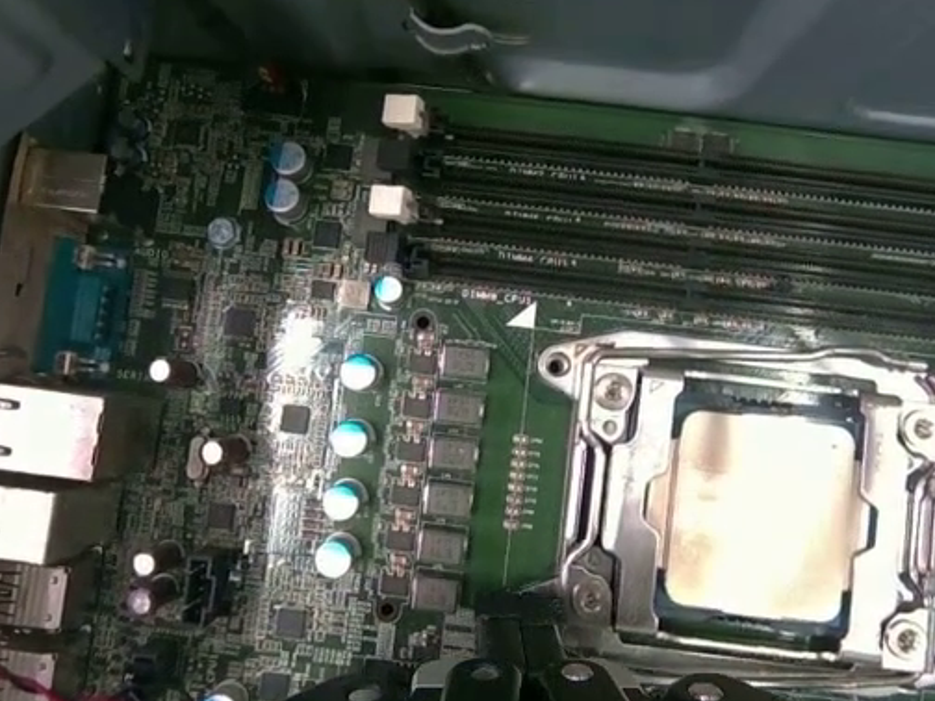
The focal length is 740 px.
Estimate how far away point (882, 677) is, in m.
0.163
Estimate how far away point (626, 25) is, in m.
0.151
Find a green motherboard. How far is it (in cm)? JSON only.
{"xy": [271, 308], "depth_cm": 17.5}
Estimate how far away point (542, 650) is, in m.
0.126
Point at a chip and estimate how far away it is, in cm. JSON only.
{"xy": [451, 453], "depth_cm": 16.5}
